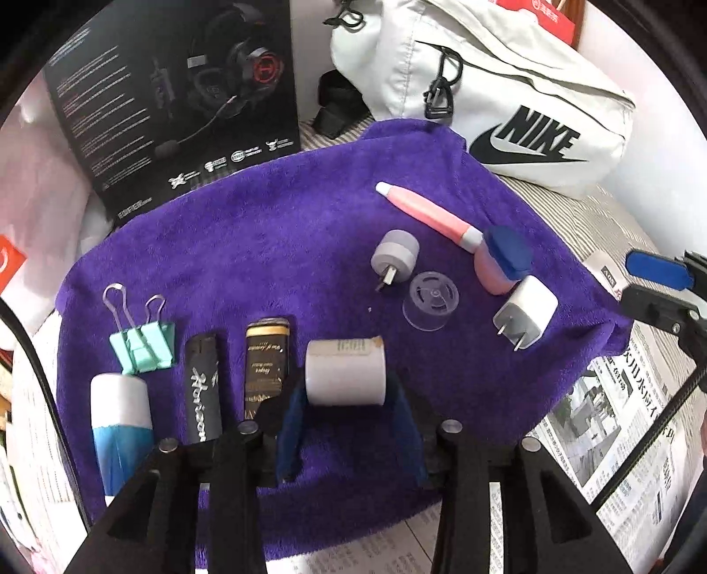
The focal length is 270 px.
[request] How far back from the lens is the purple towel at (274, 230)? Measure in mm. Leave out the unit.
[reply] 176
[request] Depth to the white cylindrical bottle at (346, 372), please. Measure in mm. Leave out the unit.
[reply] 102
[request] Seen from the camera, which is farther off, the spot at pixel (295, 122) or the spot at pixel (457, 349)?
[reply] spot at pixel (295, 122)
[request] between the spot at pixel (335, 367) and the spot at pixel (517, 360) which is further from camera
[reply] spot at pixel (517, 360)
